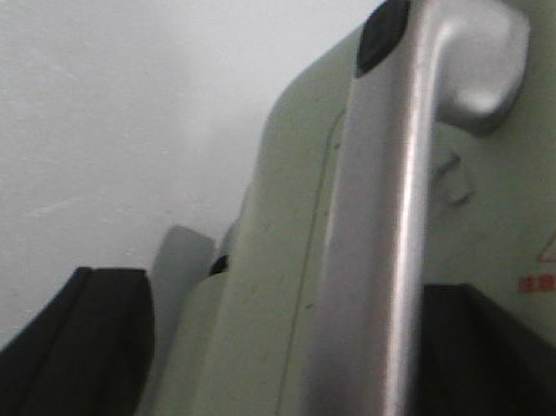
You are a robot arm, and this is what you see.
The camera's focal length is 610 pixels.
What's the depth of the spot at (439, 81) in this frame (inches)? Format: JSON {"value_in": 4.2}
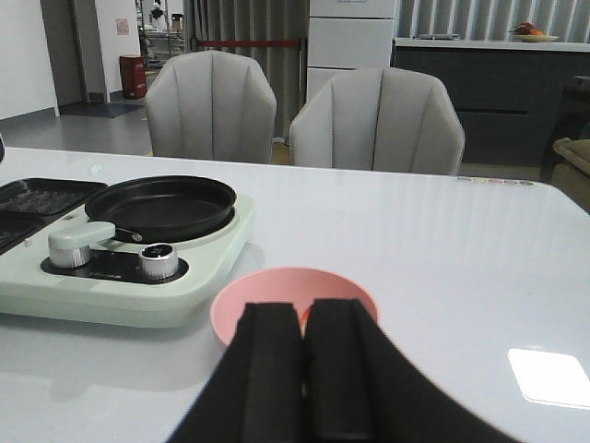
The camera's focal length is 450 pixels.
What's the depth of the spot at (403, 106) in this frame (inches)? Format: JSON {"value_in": 51.1}
